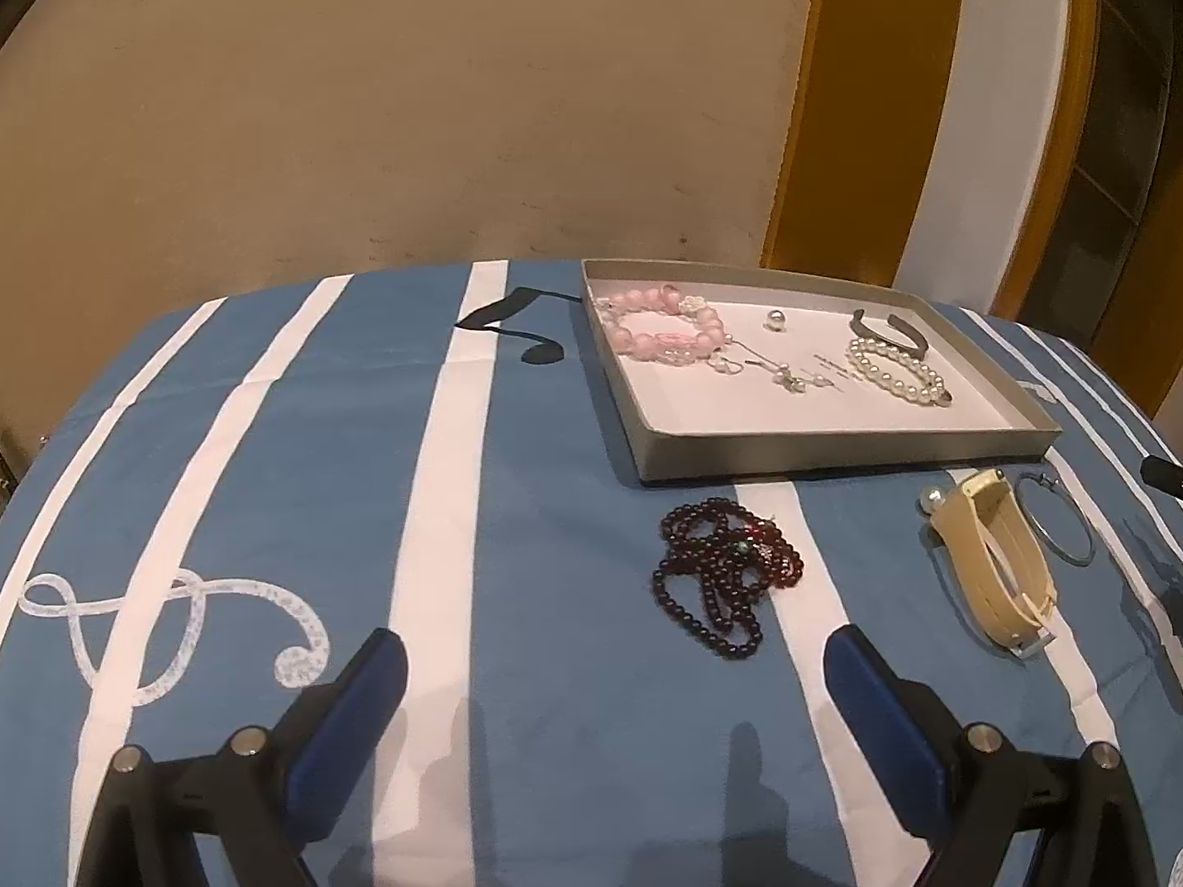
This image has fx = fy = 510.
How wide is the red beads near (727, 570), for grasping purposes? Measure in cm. 4.4 cm wide.
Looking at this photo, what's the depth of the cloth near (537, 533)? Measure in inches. Estimated at 7.3 in.
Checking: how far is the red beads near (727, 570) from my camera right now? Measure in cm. Estimated at 17.8 cm.
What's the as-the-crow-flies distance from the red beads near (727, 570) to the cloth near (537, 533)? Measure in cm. Close to 7.0 cm.
